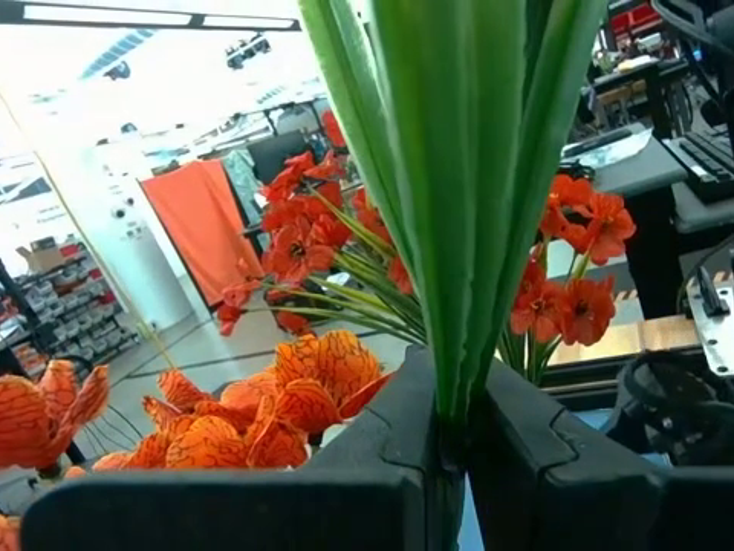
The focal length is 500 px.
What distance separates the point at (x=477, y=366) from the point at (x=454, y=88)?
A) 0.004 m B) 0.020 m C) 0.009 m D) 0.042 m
D)
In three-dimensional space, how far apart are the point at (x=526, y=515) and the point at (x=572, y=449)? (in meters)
0.010 m.
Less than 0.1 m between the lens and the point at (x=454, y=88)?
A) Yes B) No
A)
